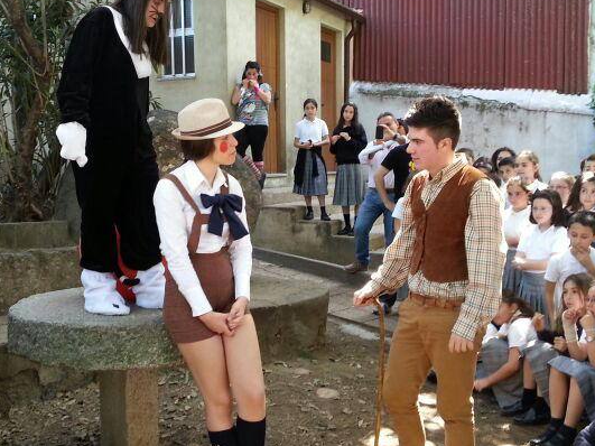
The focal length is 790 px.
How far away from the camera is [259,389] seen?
318 cm

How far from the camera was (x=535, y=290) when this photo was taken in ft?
18.8

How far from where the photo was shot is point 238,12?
10.6 meters

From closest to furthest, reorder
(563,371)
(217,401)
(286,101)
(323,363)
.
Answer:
(217,401)
(563,371)
(323,363)
(286,101)

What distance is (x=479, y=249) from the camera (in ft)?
10.4

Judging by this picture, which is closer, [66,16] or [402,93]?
[66,16]

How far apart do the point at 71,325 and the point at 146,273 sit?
48 centimetres

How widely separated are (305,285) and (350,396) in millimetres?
1307

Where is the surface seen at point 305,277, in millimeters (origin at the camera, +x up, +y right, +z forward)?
(-581, 81, 8444)

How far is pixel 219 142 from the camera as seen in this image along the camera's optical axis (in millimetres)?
3202

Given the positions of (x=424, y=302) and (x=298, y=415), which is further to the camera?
(x=298, y=415)

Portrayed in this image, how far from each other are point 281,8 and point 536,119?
14.0 ft

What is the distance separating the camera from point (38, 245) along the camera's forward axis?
6.20 metres

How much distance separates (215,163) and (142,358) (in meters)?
0.86

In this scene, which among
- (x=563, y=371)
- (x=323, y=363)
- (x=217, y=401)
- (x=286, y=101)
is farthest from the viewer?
(x=286, y=101)

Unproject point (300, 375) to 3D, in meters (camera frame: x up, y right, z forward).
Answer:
(-1.05, 0.02, 5.41)

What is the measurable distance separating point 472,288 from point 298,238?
599 centimetres

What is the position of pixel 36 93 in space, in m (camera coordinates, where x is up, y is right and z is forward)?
(1.06, -2.12, 6.30)

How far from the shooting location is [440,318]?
337cm

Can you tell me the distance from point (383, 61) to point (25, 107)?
8.49 meters

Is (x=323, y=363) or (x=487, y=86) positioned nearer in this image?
(x=323, y=363)

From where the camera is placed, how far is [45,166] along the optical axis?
661 cm

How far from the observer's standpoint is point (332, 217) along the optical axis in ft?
32.4
